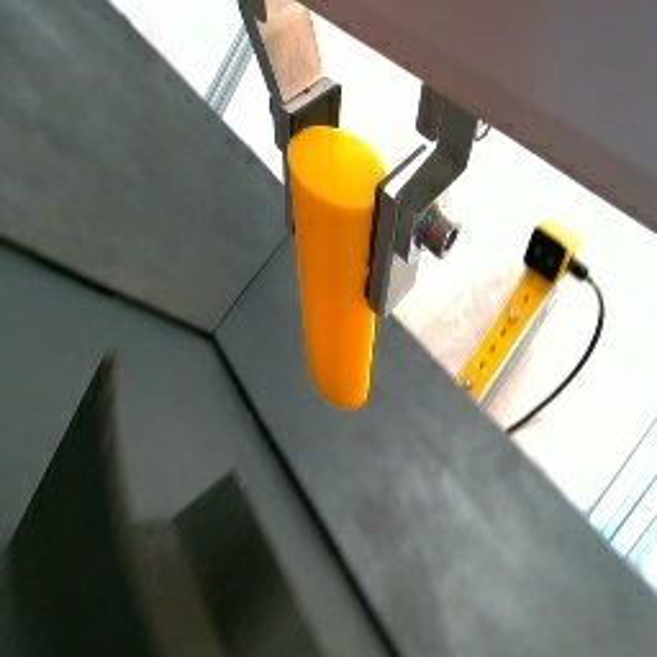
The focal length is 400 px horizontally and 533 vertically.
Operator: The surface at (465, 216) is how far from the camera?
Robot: 563 millimetres
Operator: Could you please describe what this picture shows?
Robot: A metal gripper holds an orange cylindrical object above a dark grey, walled surface, with a yellow bracket and a black cable visible in the background.
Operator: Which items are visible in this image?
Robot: Orange cylinder, metal gripper fingers, dark grey panels, yellow bracket, black cable.
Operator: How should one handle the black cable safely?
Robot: Avoid pulling or snagging it.
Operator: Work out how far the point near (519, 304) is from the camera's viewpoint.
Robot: 479 millimetres
